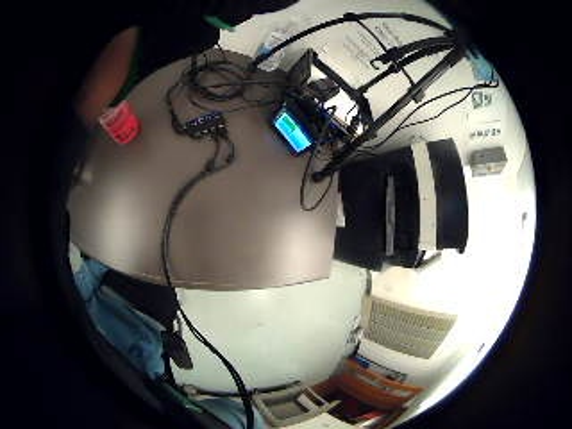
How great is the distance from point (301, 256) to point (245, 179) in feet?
0.804

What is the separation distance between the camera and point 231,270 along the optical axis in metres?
0.265

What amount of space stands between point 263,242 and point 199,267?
155 mm

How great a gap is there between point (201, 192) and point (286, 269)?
0.899ft

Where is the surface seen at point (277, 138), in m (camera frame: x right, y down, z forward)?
(-0.034, -0.187, 0.345)

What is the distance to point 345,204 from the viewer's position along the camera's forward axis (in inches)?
27.04

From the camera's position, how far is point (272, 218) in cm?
32.4

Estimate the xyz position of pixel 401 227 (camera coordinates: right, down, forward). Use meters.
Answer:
(0.428, 0.082, 0.422)

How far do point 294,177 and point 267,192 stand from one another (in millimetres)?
88

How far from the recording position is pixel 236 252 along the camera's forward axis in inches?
10.84

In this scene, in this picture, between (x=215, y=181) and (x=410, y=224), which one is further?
(x=410, y=224)

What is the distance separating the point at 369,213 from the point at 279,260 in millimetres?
462

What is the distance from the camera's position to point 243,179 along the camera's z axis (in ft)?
0.977

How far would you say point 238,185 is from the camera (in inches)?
11.44

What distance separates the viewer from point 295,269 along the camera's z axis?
1.125 feet

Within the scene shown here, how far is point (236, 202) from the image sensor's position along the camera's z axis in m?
0.286

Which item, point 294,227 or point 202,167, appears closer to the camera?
point 202,167

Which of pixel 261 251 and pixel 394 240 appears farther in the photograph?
pixel 394 240

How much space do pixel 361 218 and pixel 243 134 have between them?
0.583 meters

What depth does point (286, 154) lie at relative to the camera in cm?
35.7

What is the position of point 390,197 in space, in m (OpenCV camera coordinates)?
(0.411, -0.038, 0.473)
